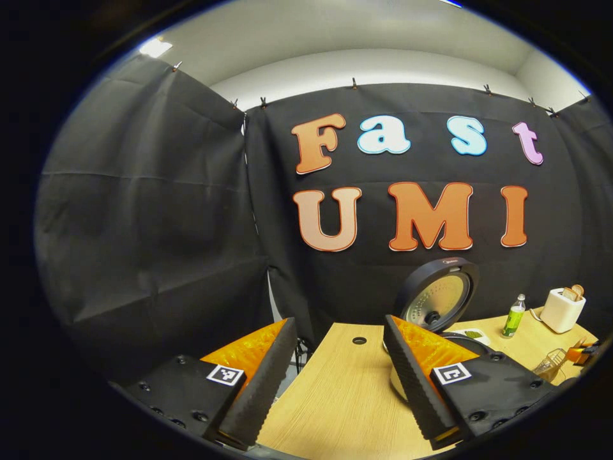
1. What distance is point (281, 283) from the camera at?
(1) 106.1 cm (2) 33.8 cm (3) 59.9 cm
1
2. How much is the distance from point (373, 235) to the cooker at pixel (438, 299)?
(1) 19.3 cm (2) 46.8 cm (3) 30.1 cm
2
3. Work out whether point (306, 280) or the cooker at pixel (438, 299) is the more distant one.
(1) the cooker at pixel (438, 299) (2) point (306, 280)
2
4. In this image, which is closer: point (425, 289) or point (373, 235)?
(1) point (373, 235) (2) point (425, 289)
2
